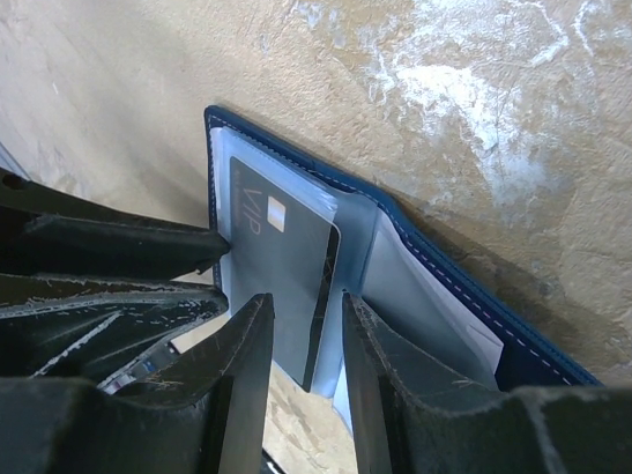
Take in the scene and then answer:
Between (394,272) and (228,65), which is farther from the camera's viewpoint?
(228,65)

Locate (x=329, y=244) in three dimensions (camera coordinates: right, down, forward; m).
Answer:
(0.004, 0.002, 0.140)

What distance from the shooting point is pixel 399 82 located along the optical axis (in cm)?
11.6

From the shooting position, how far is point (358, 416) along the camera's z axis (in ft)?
0.34

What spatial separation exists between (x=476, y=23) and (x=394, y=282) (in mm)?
67

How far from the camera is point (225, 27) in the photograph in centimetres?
15.4

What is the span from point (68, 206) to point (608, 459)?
17.8 centimetres

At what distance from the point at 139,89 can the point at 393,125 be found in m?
0.14

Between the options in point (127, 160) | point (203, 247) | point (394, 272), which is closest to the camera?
point (394, 272)

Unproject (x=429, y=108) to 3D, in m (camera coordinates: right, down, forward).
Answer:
(0.028, -0.032, 0.113)

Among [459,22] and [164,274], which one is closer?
[459,22]

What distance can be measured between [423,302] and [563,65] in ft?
0.21

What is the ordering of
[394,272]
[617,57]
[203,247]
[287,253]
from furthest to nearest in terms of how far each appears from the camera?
[203,247] > [287,253] > [394,272] > [617,57]

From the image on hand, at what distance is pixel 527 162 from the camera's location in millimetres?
101

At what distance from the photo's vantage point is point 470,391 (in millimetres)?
72

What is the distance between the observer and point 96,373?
17.0 centimetres

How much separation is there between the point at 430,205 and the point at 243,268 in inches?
3.49

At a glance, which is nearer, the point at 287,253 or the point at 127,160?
the point at 287,253

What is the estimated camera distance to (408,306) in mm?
126

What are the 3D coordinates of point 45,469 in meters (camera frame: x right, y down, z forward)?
(-0.018, 0.016, 0.030)

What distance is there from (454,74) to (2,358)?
0.17m

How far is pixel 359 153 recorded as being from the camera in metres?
0.13

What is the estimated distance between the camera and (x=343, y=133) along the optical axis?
0.14m
